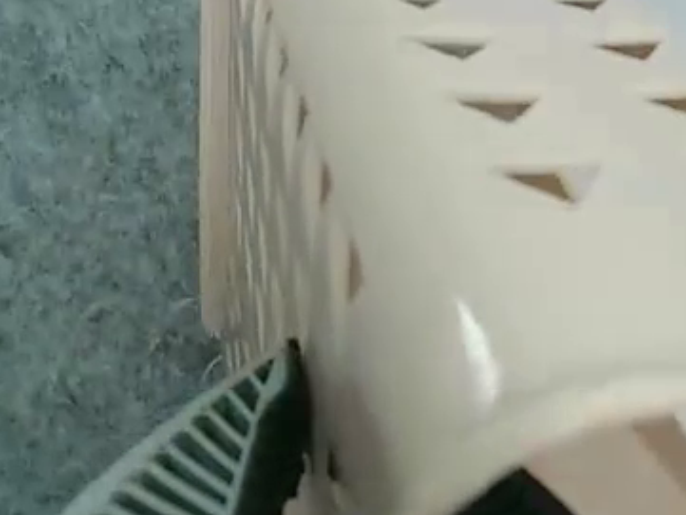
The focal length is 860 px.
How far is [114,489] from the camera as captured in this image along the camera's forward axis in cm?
9.8

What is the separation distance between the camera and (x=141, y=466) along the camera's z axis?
0.103 meters

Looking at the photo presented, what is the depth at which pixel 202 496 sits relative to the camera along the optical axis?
0.324ft

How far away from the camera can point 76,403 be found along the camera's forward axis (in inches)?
10.02

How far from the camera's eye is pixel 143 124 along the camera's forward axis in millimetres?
259

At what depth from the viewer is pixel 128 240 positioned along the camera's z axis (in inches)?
10.23

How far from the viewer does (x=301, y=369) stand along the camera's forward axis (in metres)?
0.133

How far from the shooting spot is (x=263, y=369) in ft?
0.418

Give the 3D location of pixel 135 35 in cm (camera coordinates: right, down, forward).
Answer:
(-6.0, -6.5, 25.5)

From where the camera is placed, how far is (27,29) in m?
0.237

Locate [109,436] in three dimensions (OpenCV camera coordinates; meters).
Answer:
(-0.069, 0.053, 0.260)

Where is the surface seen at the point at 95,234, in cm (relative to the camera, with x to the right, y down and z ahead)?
(-7.2, -0.7, 25.4)
